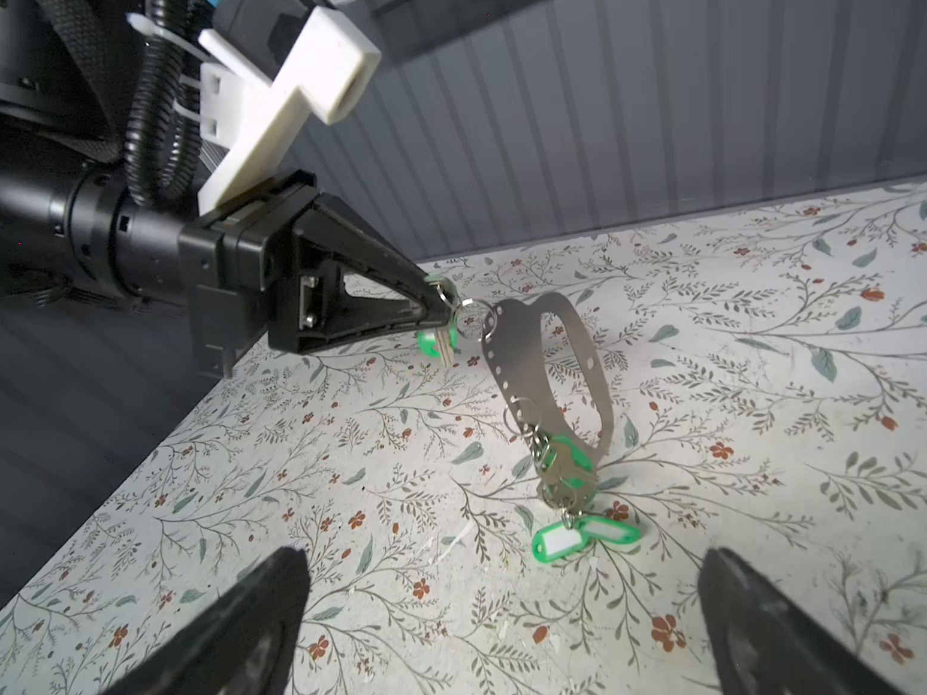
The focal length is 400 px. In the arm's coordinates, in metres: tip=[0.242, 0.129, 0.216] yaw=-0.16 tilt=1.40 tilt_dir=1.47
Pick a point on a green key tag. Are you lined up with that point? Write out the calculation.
Green key tag: at (555, 541)
Going straight down, the gripper lands: below the picture
Offset right in the picture ≈ -0.026 m
Offset up in the picture ≈ 0.104 m
Picture right, in the arm's axes = (cos(yaw), sin(yaw)) = (cos(-0.16), sin(-0.16)) = (0.987, -0.159)
Picture up, in the arm's axes = (-sin(yaw), cos(yaw)) = (0.159, 0.987)
Move = offset right * picture right + offset up * picture up = -0.026 * (0.987, -0.159) + 0.104 * (0.159, 0.987) = (-0.009, 0.107) m
New position = tip + move = (0.242, 0.129) + (-0.009, 0.107) = (0.233, 0.236) m
Distance to move = sqrt((-0.009)^2 + 0.107^2) = 0.107 m
Lined up (within 0.02 m)? 0.107 >= 0.02, so no
